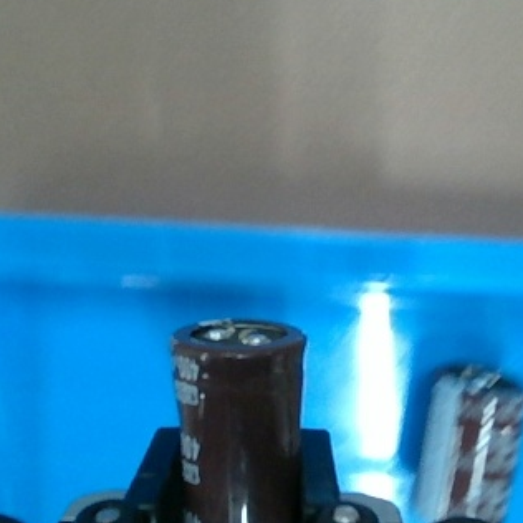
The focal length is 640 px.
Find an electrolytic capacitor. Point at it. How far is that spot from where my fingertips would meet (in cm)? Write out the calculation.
Where the fingertips would meet: pixel (241, 489), depth ≈ 16.4 cm
Electrolytic capacitor: pixel (239, 464), depth ≈ 12.7 cm
Forward = object depth − fingertip depth = 12.7 − 16.4 = -3.7 cm
Right of the fingertips ≈ 0.2 cm
Down from the fingertips ≈ -1.9 cm
Total distance = √(forward² + right² + down²) = √((-3.7)² + 0.2² + (-1.9)²) = 4.2 cm
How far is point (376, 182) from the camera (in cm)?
20.4
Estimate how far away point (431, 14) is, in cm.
19.5
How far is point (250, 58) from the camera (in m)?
0.20
